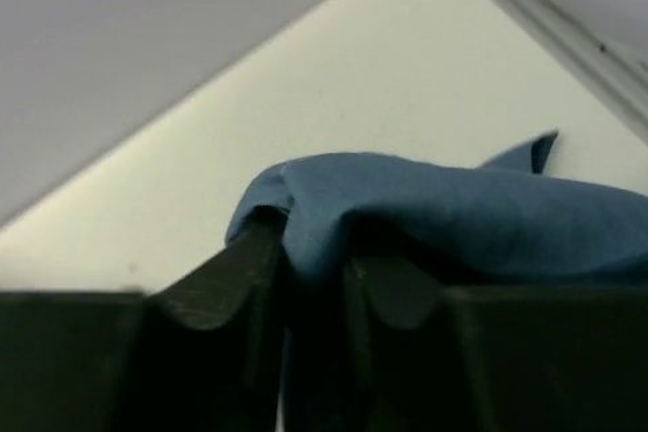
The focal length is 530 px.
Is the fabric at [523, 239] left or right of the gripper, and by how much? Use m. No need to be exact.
Right by 0.05 metres
